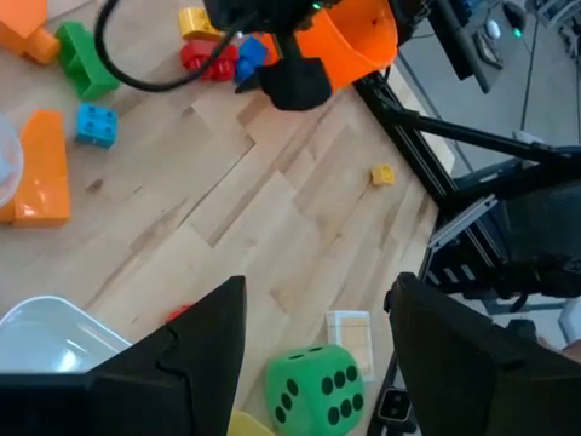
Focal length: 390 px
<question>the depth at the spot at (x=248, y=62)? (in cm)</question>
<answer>50.4</answer>
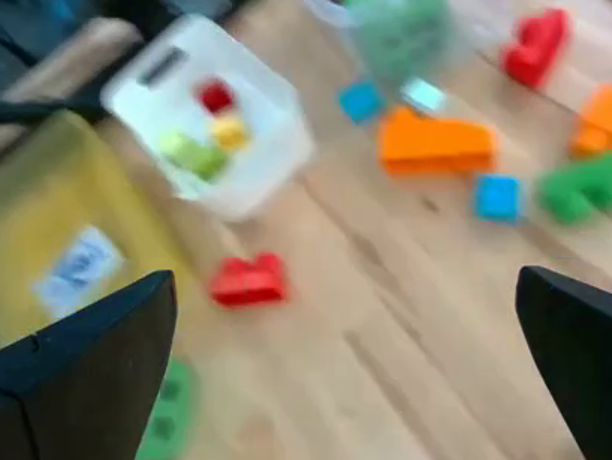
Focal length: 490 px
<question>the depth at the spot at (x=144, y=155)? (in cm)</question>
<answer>57.2</answer>
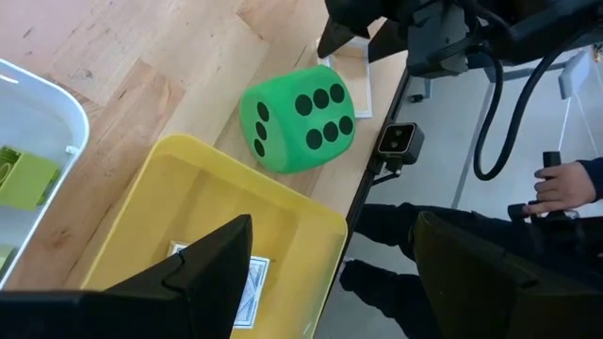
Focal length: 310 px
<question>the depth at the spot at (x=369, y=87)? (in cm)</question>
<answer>40.0</answer>
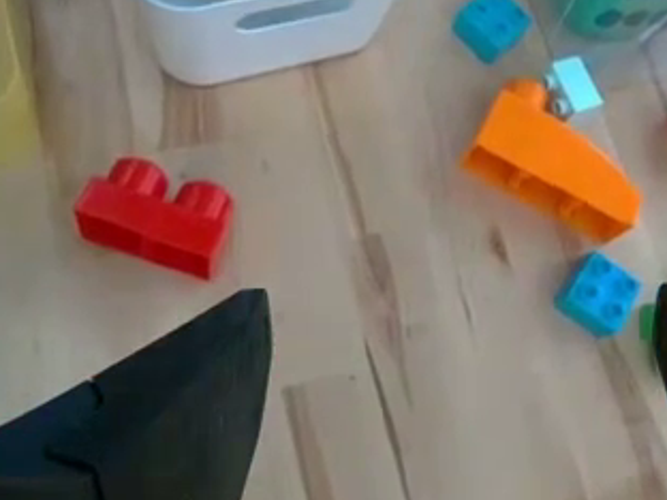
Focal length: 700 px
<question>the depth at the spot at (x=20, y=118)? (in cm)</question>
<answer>31.3</answer>
